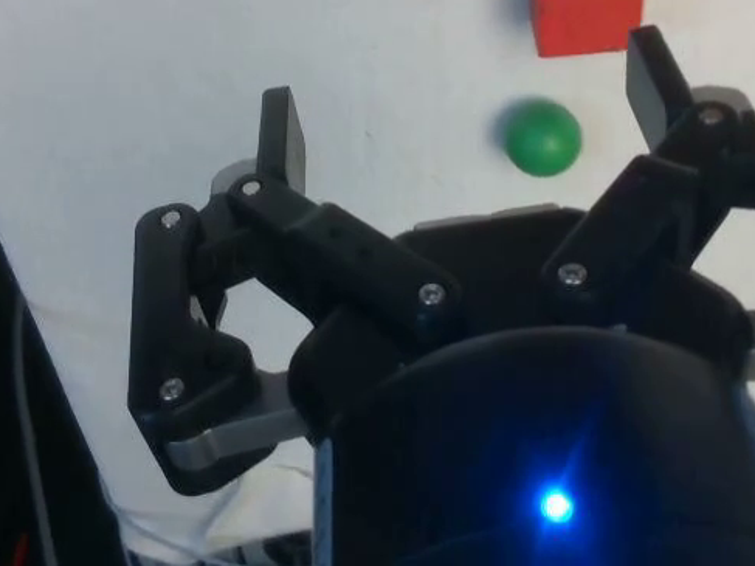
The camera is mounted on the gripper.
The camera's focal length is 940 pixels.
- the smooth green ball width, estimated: 4 centimetres
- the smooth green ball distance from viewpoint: 53 centimetres
